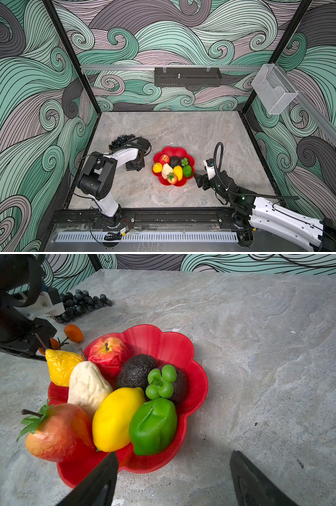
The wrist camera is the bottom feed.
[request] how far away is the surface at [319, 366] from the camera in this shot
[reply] Approx. 227 millimeters.
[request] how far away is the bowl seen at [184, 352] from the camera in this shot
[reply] Approx. 244 millimeters.
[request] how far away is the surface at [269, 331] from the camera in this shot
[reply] Approx. 289 millimeters.
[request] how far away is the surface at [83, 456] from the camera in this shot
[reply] Approx. 173 millimeters.
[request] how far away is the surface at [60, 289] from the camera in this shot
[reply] Approx. 633 millimeters.
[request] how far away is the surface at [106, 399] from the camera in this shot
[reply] Approx. 194 millimeters.
